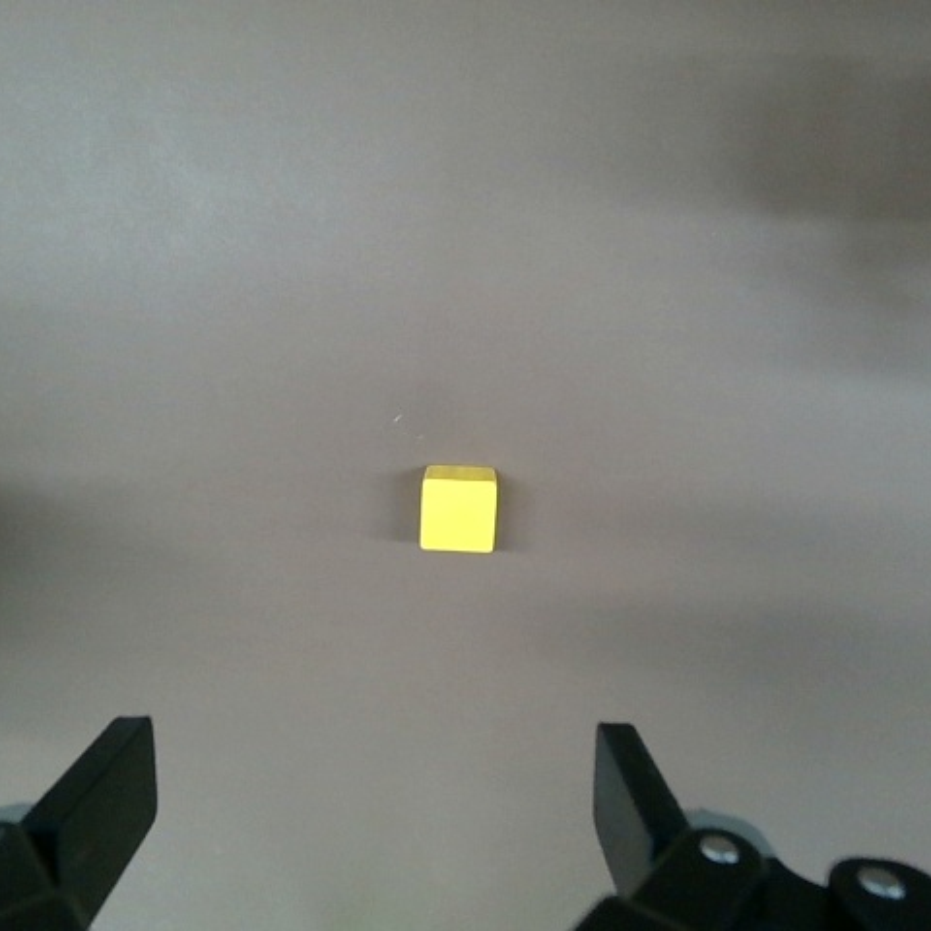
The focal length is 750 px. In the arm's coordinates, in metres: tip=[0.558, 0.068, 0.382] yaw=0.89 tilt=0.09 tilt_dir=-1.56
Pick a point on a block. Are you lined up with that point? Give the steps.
Block: pixel (458, 493)
Where the gripper would land: (446, 460)
Offset right in the image ~ 0.010 m
Offset up in the image ~ -0.014 m
Image right, in the arm's axes = (cos(yaw), sin(yaw)) = (cos(0.89), sin(0.89)) = (0.629, 0.777)
Image up, in the arm's axes = (-sin(yaw), cos(yaw)) = (-0.777, 0.629)
Move = offset right * image right + offset up * image up = 0.010 * (0.629, 0.777) + (-0.014) * (-0.777, 0.629) = (0.017, -0.001) m
Target = tip + move = (0.558, 0.068) + (0.017, -0.001) = (0.575, 0.067) m
Distance to move = sqrt(0.017**2 + (-0.001)**2) = 0.017 m
Lined up (within 0.02 m)? 0.017 < 0.02, so yes
